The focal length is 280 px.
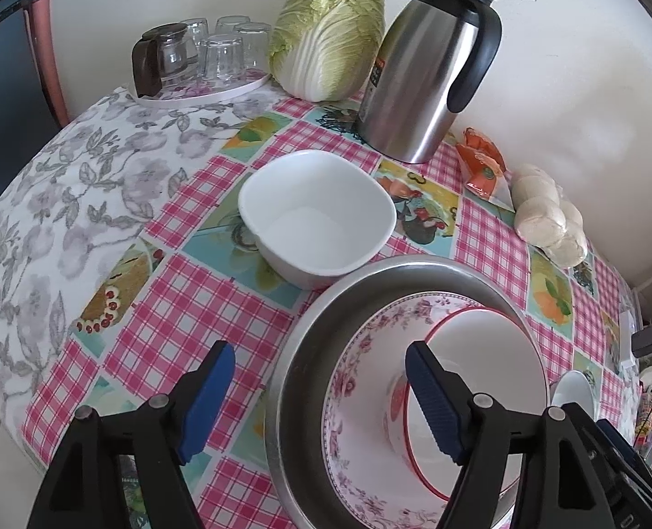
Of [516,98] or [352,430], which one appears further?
[516,98]

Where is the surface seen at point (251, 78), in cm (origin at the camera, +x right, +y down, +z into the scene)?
(-11.6, -29.6, 36.1)

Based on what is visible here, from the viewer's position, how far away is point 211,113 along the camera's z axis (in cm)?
33.1

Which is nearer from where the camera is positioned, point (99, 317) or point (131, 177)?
point (99, 317)

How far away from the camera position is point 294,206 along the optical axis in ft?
0.86

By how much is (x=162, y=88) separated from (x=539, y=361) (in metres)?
0.57

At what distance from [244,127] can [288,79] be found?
9.9cm

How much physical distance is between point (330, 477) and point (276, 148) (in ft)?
1.06

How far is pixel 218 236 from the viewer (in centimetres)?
24.3

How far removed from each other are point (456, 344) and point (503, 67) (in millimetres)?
471

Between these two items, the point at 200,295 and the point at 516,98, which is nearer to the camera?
the point at 200,295

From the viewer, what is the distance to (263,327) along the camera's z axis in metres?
0.21

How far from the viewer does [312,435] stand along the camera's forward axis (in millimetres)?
131

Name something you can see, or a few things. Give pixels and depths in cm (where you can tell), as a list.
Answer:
- cabbage (329, 35): 25.8 cm
- metal basin (300, 369): 14.8 cm
- square white bowl (314, 218): 26.9 cm
- red-rimmed white bowl (493, 350): 15.8 cm
- round pale-blue bowl (570, 390)
- floral bowl (356, 419): 16.0 cm

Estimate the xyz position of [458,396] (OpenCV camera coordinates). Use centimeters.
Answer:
(4.2, 4.1, 7.4)

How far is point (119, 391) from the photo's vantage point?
0.16m

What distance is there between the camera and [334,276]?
17.8 cm

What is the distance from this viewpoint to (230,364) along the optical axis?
0.10m
